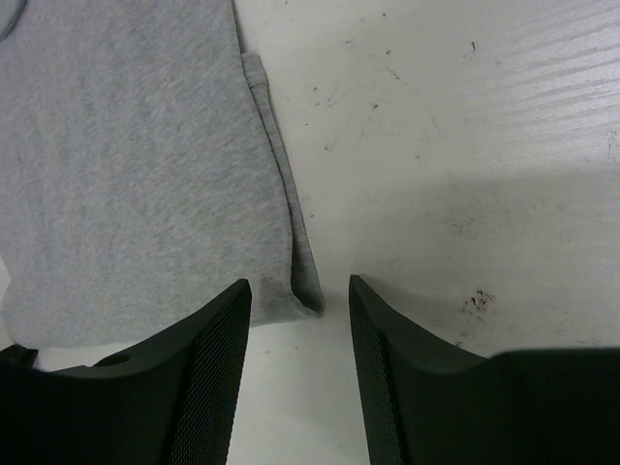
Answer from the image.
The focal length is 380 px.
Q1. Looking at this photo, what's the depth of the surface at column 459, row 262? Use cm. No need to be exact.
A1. The surface at column 459, row 262 sits about 13 centimeters away.

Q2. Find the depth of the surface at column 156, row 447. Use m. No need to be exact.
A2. Roughly 0.07 meters from the viewpoint.

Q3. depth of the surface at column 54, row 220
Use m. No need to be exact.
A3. It's 0.30 meters away.

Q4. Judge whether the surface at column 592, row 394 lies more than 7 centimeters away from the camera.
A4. Nope

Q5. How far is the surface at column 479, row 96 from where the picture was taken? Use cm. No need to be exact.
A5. Roughly 11 centimeters from the viewpoint.

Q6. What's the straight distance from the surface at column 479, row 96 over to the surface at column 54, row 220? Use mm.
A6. About 318 millimeters, straight-line.

